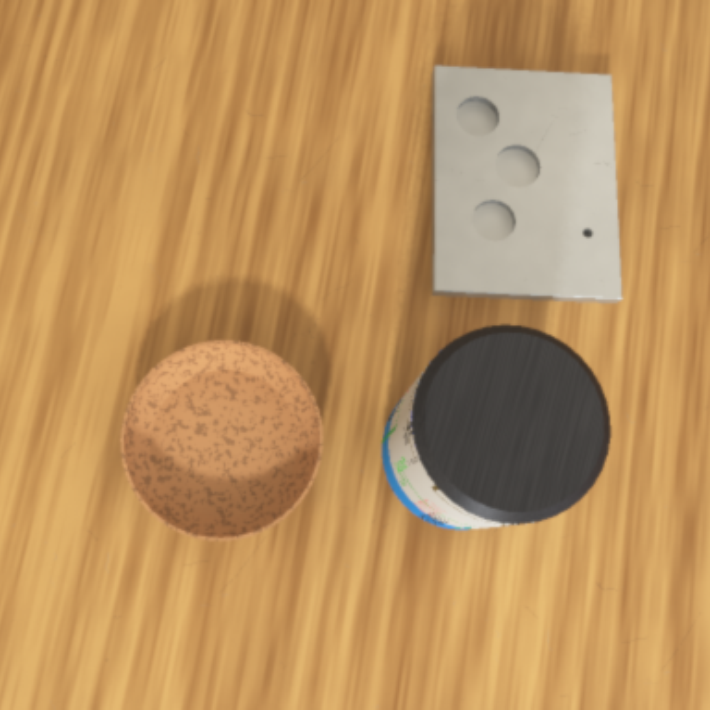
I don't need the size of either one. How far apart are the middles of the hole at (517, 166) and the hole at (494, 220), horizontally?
Approximately 0.033m
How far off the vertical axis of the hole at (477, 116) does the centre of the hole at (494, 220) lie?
Approximately 0.058m
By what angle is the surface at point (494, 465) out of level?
Approximately 0 deg
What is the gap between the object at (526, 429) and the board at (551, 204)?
Approximately 0.042m
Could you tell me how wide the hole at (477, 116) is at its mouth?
Approximately 0.023m
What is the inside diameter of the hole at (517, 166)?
Approximately 0.024m
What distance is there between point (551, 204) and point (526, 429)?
Approximately 0.172m
